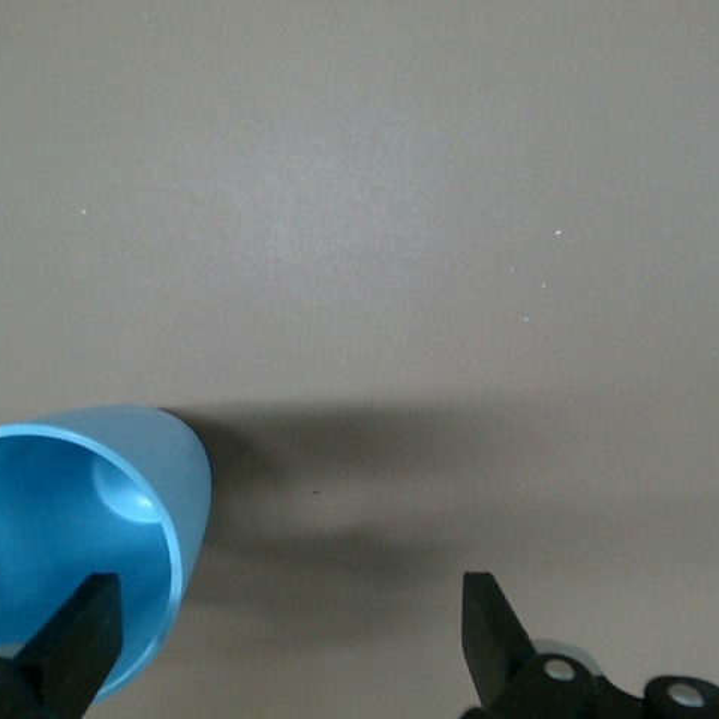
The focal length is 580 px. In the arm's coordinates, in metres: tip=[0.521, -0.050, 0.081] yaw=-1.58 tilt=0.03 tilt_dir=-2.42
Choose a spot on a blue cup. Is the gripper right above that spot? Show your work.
Blue cup: pixel (39, 562)
Where the gripper would land: (302, 486)
Error right in the image ≈ -0.094 m
Error up in the image ≈ -0.011 m
Image right, in the arm's axes = (cos(yaw), sin(yaw)) = (cos(-1.58), sin(-1.58)) = (-0.009, -1.000)
Image up, in the arm's axes = (-sin(yaw), cos(yaw)) = (1.000, -0.009)
Move = error right * image right + error up * image up = -0.094 * (-0.009, -1.000) + (-0.011) * (1.000, -0.009) = (-0.010, 0.094) m
Target = tip + move = (0.521, -0.050) + (-0.010, 0.094) = (0.511, 0.044) m
Length of the move = sqrt((-0.010)^2 + 0.094^2) = 0.095 m
Lined up (within 0.02 m)? 0.095 >= 0.02, so no
